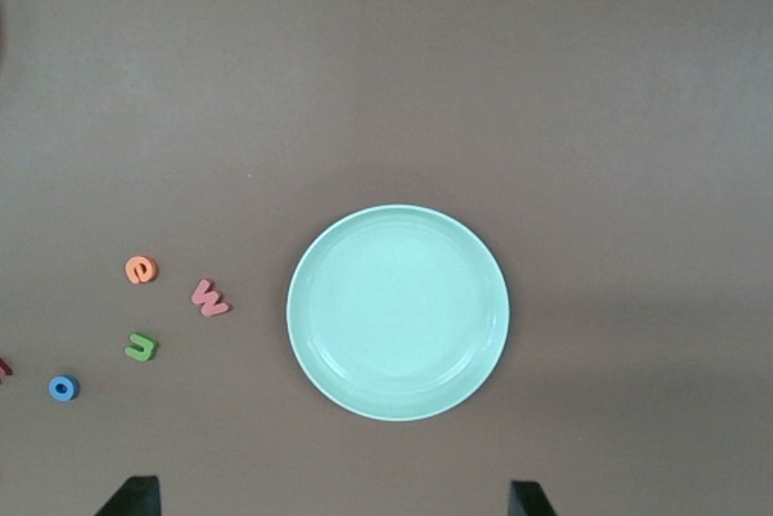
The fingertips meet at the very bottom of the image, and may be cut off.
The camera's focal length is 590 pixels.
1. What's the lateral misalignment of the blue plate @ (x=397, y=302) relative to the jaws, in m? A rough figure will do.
Right by 0.03 m.
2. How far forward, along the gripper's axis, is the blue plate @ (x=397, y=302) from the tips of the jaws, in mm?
About 385 mm.
